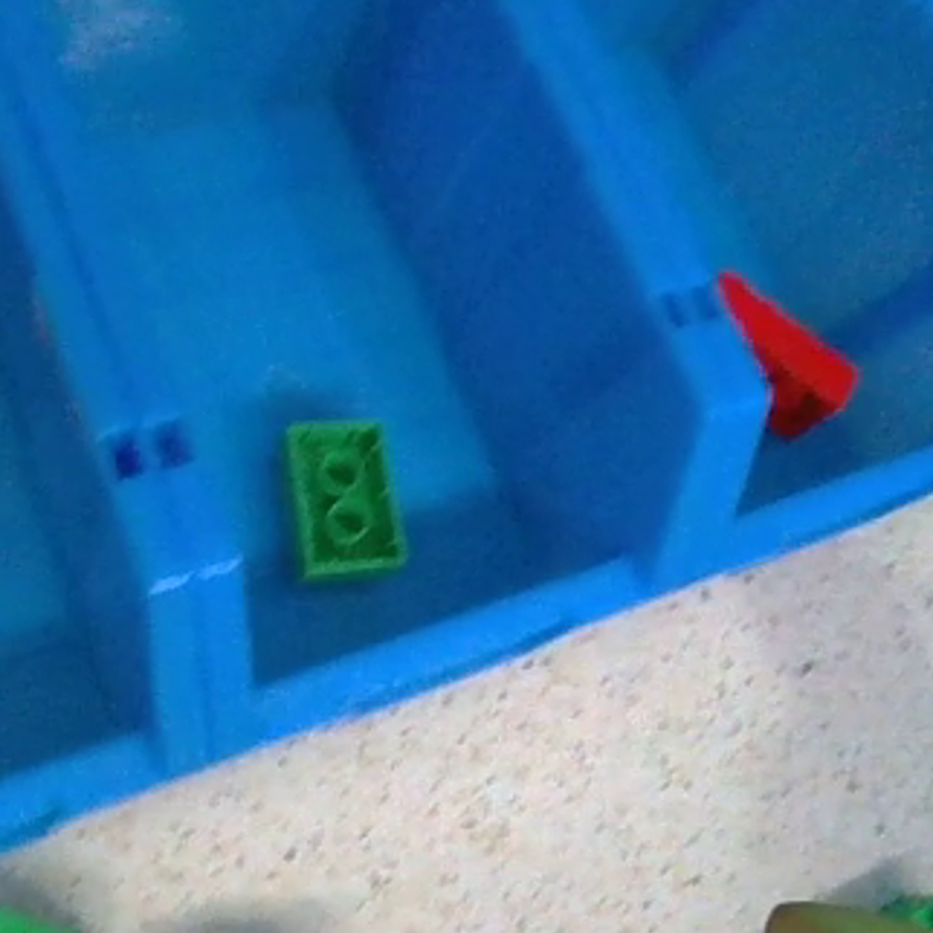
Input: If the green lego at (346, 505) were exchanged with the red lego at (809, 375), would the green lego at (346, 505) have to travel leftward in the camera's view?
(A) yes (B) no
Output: (B) no
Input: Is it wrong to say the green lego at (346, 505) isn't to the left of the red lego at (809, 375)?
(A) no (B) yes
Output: (B) yes
